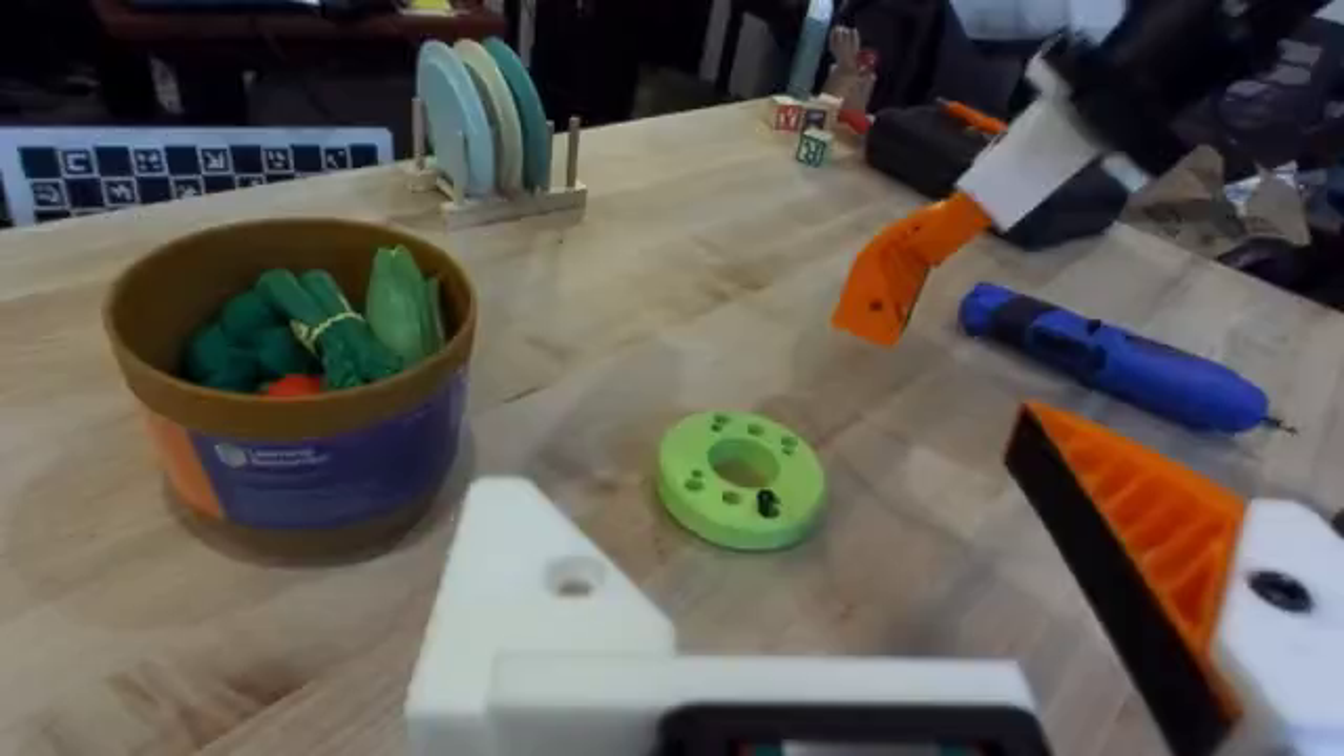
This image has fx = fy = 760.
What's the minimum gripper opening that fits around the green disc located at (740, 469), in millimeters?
87 millimeters
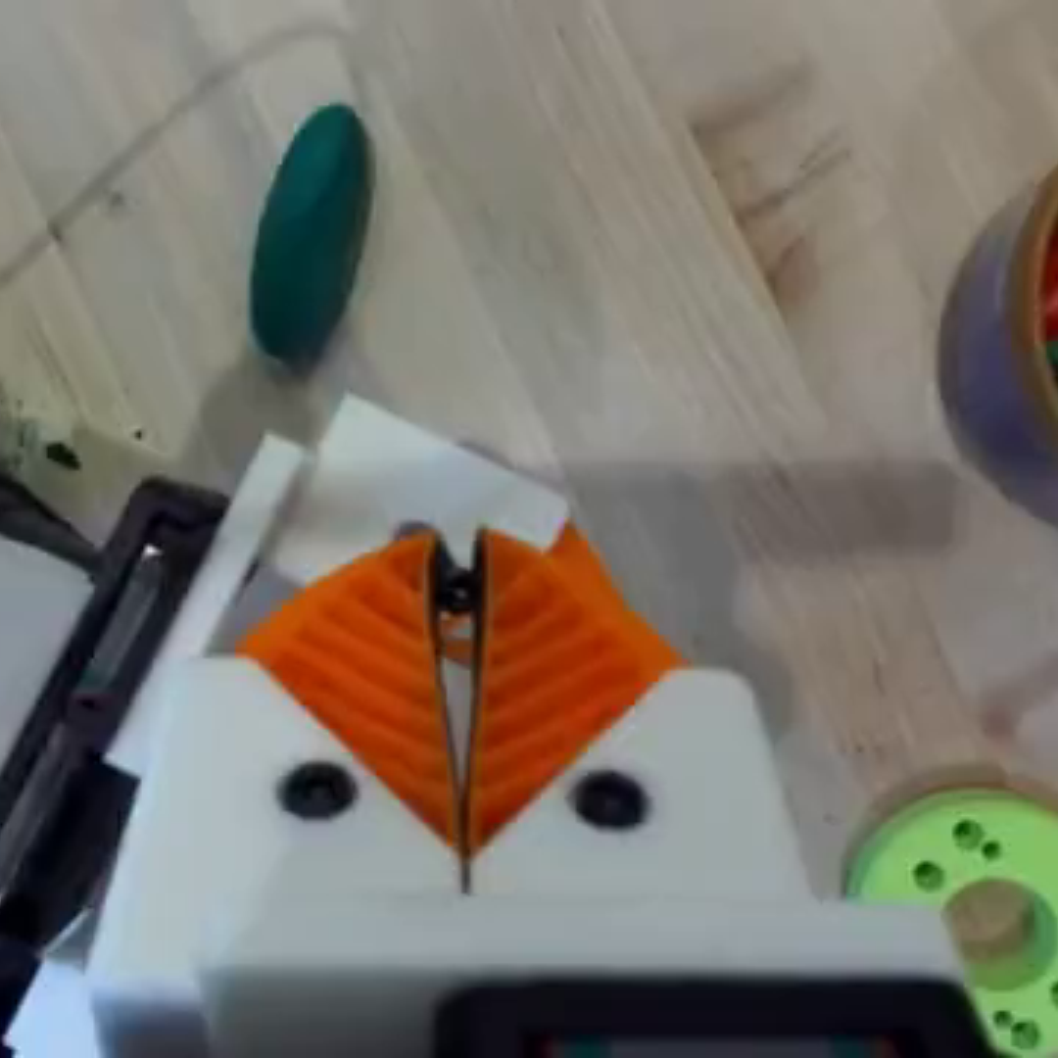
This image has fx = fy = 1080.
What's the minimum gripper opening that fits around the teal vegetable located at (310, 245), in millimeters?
38 millimeters
